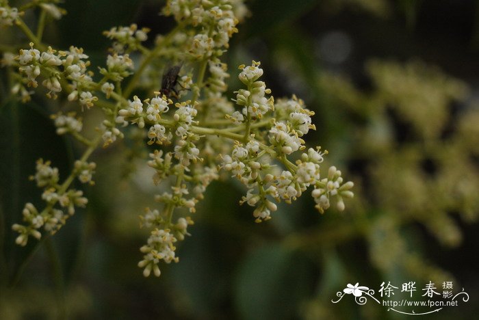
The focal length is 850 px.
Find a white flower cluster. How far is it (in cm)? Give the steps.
Position in the image: (278, 148)
Opposite edges: (240, 66), (321, 211)
Apparent span = √((321 − 240)² + (211 − 66)²) = 166 px
Physical span ≈ 3.5 cm
Depth = focal length × physical span / apparent span = 850 × 3.5 / 166 = 17.9 cm
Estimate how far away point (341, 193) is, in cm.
17.9
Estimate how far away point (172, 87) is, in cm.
19.6
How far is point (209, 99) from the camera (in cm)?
20.1
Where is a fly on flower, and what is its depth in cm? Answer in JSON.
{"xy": [170, 81], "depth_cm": 19.6}
